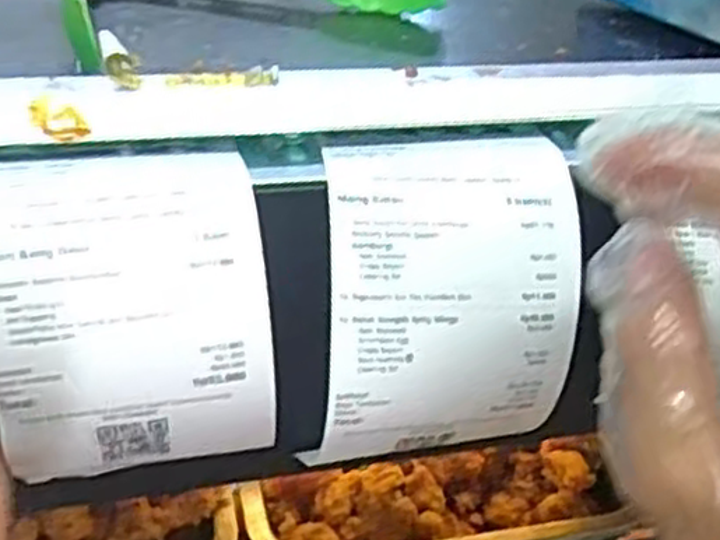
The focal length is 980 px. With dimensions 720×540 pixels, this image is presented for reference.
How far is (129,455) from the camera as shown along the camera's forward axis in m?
0.305

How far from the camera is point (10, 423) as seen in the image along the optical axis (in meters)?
0.287

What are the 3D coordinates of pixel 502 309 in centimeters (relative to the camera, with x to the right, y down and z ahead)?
(4.4, 1.2, 29.9)

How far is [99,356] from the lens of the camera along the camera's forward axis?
282 millimetres

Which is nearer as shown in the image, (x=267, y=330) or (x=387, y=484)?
(x=267, y=330)

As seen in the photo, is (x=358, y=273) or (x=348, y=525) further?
(x=348, y=525)

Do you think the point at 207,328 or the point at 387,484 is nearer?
the point at 207,328

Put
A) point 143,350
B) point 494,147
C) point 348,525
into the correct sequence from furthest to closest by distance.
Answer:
point 348,525
point 494,147
point 143,350

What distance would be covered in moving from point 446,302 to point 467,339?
14 millimetres

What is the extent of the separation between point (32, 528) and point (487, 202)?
240 mm

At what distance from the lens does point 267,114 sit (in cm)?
32.1

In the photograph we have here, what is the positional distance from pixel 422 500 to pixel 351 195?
251mm

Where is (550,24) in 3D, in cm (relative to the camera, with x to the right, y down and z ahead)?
(11.6, -15.0, 59.8)

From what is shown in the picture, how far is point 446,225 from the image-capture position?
29.8cm

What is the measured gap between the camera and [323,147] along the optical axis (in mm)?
321

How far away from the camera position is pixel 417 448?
0.324m

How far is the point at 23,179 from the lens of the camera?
0.955ft

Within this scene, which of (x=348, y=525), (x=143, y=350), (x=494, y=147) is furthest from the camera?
(x=348, y=525)

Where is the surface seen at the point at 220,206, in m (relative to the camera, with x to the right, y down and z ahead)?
(-0.040, -0.018, 0.291)

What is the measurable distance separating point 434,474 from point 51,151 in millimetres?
286

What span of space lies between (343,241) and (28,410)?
0.101 meters

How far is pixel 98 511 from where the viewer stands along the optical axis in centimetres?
43.8
